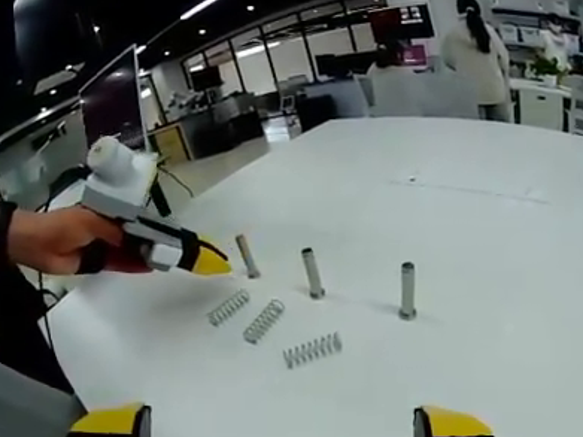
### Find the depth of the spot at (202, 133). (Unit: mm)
Approximately 4943mm

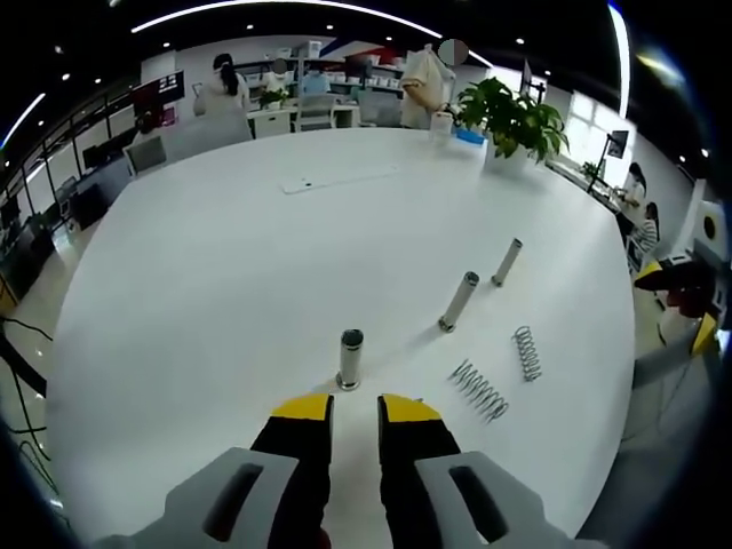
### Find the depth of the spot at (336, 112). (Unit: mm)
Approximately 2462mm

